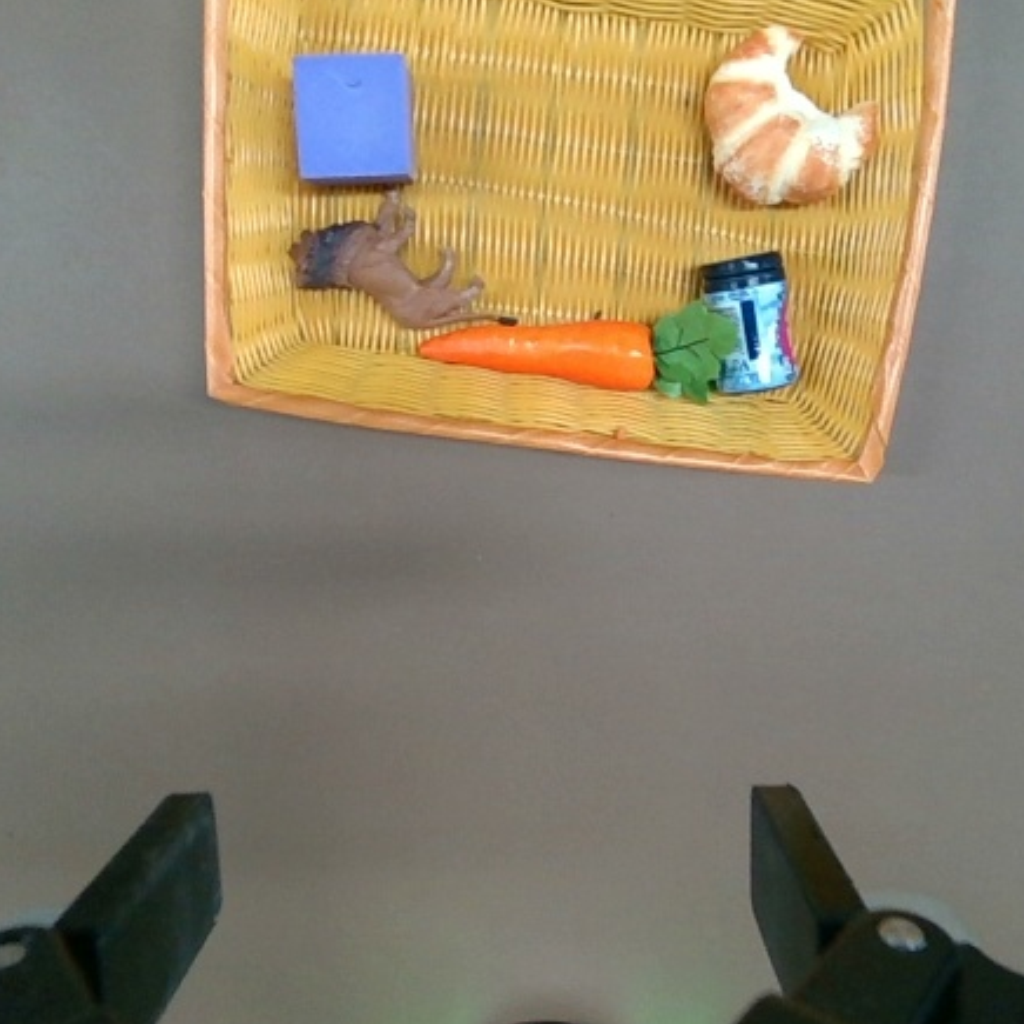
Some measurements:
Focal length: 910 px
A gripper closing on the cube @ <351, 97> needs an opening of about 6.2 centimeters.
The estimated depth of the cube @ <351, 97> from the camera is 48.2 centimeters.
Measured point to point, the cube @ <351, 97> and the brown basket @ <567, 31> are 14.1 centimeters apart.
